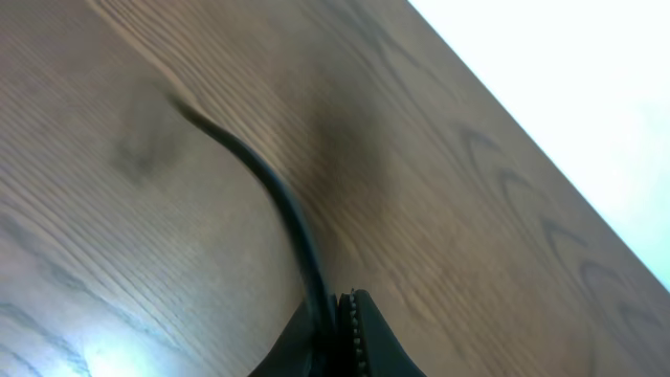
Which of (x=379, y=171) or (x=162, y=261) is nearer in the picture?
(x=162, y=261)

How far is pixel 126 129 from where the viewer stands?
340 millimetres

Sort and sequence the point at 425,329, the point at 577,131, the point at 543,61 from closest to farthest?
the point at 425,329, the point at 543,61, the point at 577,131

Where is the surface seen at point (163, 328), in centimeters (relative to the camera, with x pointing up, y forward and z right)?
(-13.1, 31.8, -16.3)

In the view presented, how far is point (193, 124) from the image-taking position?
0.364 metres

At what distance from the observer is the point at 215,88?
0.381m

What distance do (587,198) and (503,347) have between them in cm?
30.2

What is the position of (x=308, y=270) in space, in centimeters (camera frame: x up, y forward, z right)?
(-9.0, 37.8, -3.2)

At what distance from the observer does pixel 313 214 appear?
0.393 m

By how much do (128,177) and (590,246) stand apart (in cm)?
66.7

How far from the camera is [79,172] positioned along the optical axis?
1.044 feet

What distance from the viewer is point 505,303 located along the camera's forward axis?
46.6cm

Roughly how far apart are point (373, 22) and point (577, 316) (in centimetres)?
53.2

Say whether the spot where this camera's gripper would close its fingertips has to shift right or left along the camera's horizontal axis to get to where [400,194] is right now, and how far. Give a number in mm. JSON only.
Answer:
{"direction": "right", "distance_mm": 82}

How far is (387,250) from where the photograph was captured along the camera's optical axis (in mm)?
417

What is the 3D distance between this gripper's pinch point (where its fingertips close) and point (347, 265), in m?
0.304

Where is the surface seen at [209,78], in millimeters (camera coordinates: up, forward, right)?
(125, 381, -144)

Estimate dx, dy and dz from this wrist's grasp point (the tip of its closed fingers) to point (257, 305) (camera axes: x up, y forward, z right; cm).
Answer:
(-8.6, 25.6, -8.2)

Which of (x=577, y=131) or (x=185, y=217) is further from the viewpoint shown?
(x=577, y=131)

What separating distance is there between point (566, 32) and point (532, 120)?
0.144 meters

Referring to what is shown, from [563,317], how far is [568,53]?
37.2cm

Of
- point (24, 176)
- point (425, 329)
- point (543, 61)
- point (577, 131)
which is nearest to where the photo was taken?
point (24, 176)

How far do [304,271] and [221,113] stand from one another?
198 mm

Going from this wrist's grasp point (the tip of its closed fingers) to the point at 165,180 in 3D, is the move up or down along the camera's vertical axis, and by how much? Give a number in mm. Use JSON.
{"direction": "up", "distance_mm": 42}

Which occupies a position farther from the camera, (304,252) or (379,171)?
(379,171)

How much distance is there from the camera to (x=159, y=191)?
34.0cm

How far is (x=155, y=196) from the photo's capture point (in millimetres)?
338
